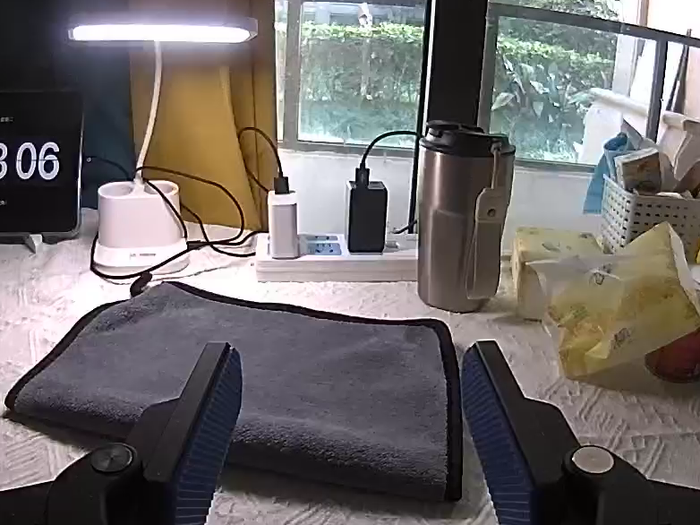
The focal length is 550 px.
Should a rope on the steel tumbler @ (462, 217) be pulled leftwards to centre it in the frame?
yes
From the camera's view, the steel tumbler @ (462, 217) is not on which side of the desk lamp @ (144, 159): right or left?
left
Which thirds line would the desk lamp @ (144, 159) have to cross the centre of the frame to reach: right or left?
right
